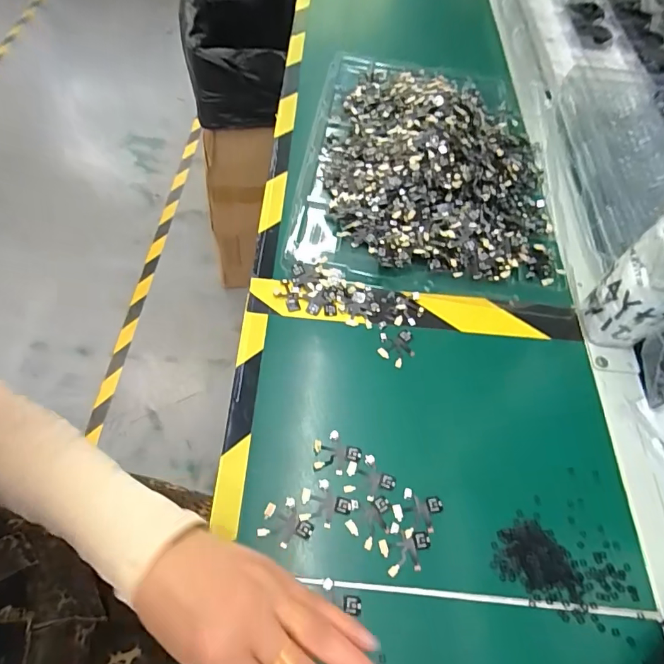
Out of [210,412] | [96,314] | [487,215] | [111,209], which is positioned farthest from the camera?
[111,209]

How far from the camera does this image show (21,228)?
1472 millimetres

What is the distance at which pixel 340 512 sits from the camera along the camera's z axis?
1.015 ft

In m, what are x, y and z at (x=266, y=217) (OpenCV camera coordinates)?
(-0.068, -0.114, 0.464)

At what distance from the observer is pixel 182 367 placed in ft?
4.063

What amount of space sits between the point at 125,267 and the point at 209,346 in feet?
1.331

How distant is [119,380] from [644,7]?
1.275m

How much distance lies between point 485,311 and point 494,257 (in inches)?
2.49

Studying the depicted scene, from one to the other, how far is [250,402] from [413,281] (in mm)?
192

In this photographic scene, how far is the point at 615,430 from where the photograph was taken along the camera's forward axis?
0.380 meters

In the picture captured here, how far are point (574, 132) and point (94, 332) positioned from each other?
1197mm

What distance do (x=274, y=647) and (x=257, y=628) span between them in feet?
0.042

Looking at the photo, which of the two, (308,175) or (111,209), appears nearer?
(308,175)

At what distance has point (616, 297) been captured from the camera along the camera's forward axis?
1.284ft

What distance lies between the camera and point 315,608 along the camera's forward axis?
22.4 centimetres

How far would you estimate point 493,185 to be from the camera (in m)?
0.506

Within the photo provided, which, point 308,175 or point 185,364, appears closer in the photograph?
point 308,175

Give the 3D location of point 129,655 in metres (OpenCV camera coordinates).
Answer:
(-0.192, 0.306, 0.386)

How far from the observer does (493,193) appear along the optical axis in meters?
0.501

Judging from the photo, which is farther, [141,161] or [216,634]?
[141,161]

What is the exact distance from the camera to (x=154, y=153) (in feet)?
5.560

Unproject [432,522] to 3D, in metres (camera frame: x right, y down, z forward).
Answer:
(0.070, 0.135, 0.315)

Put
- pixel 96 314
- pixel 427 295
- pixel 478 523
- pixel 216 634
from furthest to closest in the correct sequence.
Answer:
1. pixel 96 314
2. pixel 427 295
3. pixel 478 523
4. pixel 216 634
